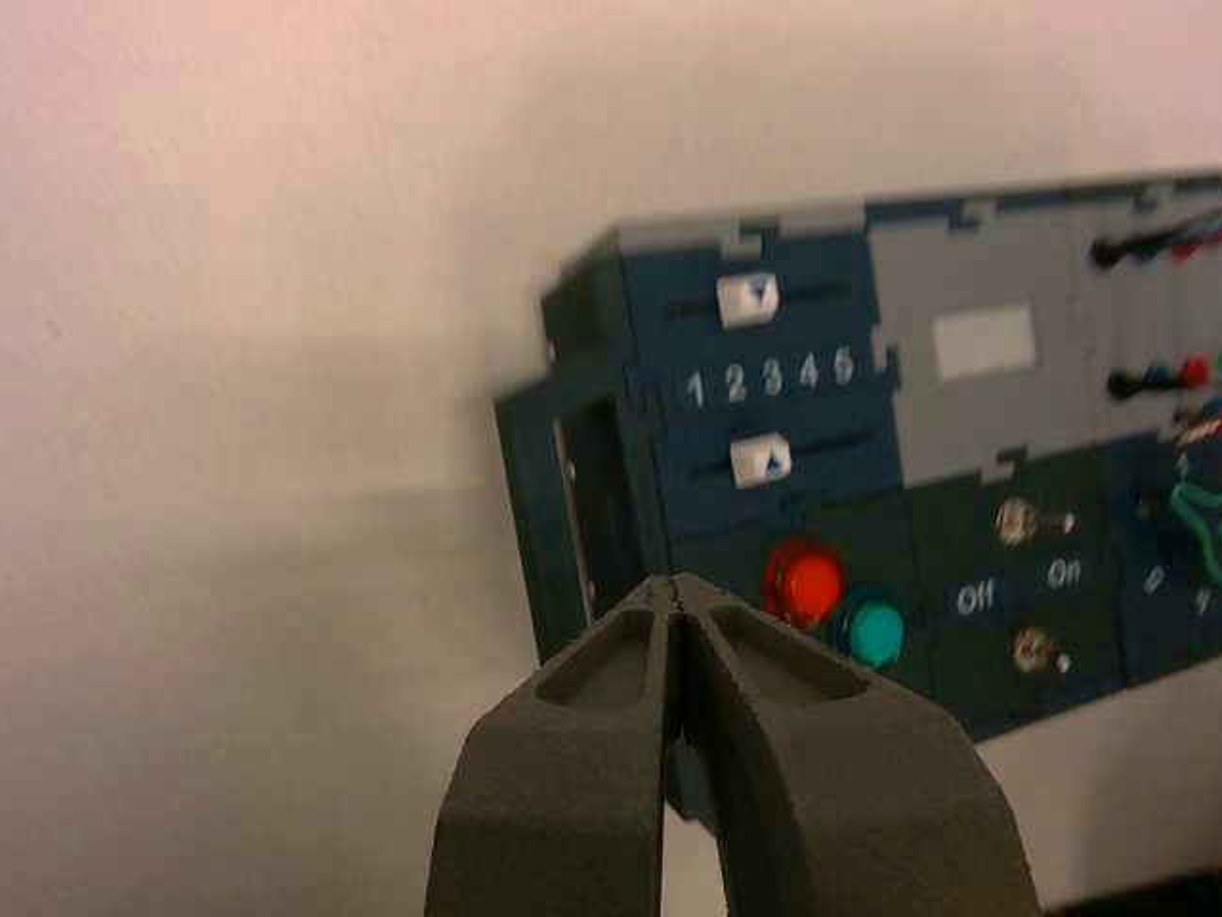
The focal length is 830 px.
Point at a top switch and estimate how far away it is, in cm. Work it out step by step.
Position in the image: (749, 291)
Endpoints: (717, 304), (780, 295)
Size in pixels = sqrt((780 - 717)^2 + (304 - 295)^2) = 64 px
Physical size ≈ 2.4 cm
Distance = focal length * physical size / size in pixels = 830 * 2.4 / 64 = 31.1 cm
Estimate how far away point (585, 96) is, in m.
0.332
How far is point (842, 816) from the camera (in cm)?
7.1
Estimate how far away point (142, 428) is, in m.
0.293
